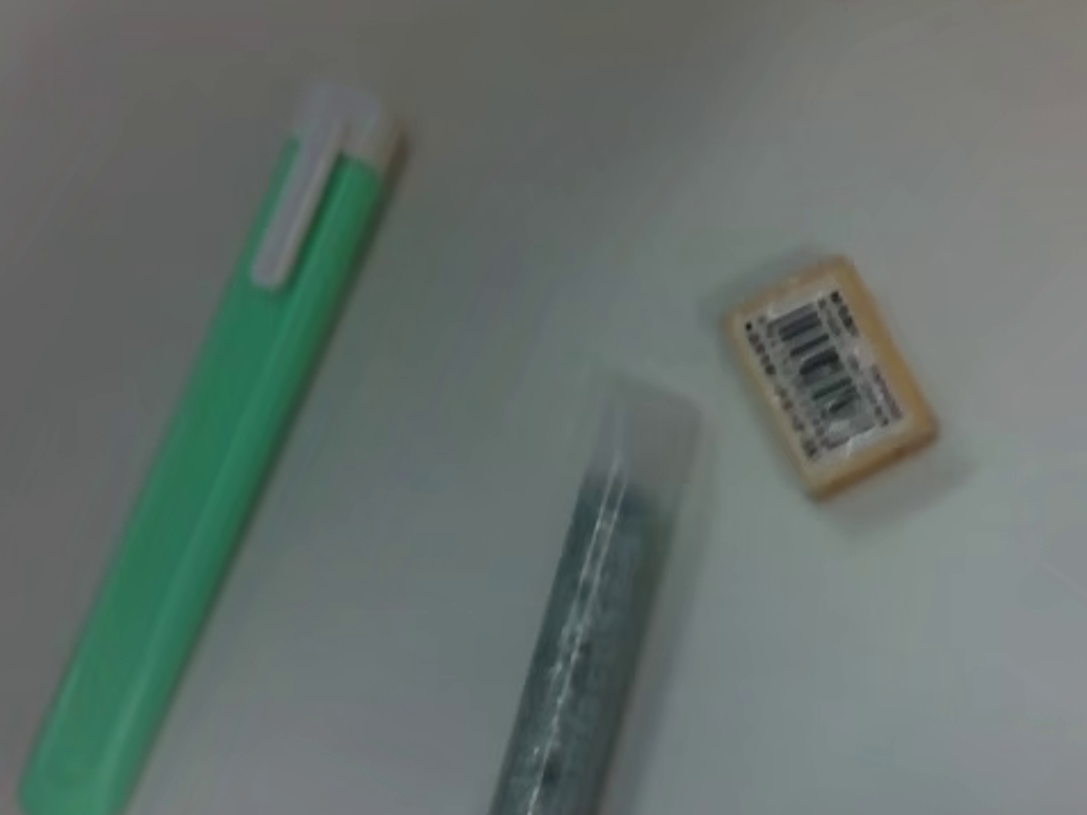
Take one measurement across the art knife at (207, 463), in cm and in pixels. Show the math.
Actual size ≈ 1.7 cm
Endpoints: (161, 445), (264, 487)
Apparent size = √((264 - 161)² + (487 - 445)²) = 111 px
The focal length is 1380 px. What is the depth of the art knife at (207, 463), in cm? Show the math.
Distance from the camera = focal length · actual size / apparent size = 1380 · 1.7 / 111 = 21.1 cm
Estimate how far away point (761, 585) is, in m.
0.215
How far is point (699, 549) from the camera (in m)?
0.217
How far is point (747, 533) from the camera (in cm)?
21.6
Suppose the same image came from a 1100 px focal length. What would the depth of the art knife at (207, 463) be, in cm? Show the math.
Distance from the camera = focal length · actual size / apparent size = 1100 · 1.7 / 111 = 16.8 cm
